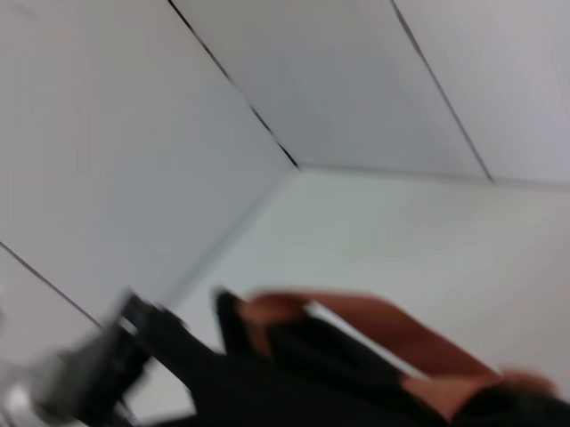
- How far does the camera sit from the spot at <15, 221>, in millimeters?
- 728 millimeters
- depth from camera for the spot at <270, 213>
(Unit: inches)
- 34.9 inches
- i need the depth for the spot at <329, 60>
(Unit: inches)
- 25.3 inches
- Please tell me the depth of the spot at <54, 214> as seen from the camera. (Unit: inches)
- 29.7 inches
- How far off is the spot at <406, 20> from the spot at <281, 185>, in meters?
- 0.467 meters
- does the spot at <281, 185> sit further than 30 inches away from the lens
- Yes
